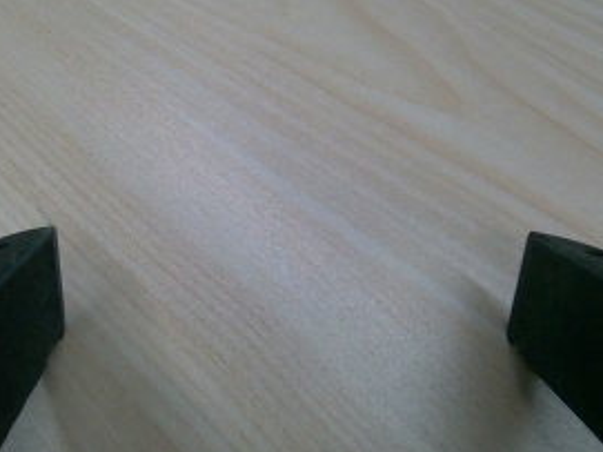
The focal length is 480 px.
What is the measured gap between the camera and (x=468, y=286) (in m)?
0.109

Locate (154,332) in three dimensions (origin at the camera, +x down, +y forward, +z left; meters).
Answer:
(0.022, 0.096, 0.030)

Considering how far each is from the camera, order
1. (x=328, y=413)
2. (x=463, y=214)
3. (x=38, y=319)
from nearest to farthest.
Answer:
(x=38, y=319) < (x=328, y=413) < (x=463, y=214)

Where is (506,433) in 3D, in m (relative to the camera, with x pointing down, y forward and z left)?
(0.039, 0.097, -0.038)

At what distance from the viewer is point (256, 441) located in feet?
0.296

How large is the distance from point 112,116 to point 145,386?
0.218 feet

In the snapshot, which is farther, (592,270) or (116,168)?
(116,168)

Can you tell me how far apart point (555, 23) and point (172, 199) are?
0.120 meters

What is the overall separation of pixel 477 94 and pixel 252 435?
0.330 ft

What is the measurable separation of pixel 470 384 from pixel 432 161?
0.051 meters

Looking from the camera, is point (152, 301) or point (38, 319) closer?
point (38, 319)

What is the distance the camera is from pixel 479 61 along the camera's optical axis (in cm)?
13.7

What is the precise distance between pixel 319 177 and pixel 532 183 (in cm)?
5.1

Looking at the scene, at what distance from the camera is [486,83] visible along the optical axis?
0.134 m

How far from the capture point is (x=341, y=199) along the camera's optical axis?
0.114 m

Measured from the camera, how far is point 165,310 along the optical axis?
0.098 meters

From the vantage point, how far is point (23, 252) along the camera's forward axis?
0.223ft

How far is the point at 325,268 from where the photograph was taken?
10.6 cm

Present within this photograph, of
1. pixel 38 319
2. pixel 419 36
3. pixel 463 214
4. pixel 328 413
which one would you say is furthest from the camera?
pixel 419 36

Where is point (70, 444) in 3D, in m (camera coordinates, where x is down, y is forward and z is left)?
(0.041, 0.085, 0.043)

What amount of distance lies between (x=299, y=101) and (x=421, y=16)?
4.8 centimetres

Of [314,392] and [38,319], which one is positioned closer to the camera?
[38,319]

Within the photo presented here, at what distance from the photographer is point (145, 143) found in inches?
4.50
